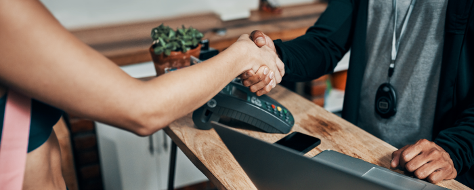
The camera's distance to the terracotta pot comes out to 98 centimetres.
Of the black smartphone and the spot at <357, 115>, the one nearer the lens is the black smartphone.
The estimated depth of the card payment terminal from the camera is 81 centimetres.
Of the spot at <307, 45> and the spot at <6, 140>, the one nearer the lens is the spot at <6, 140>.
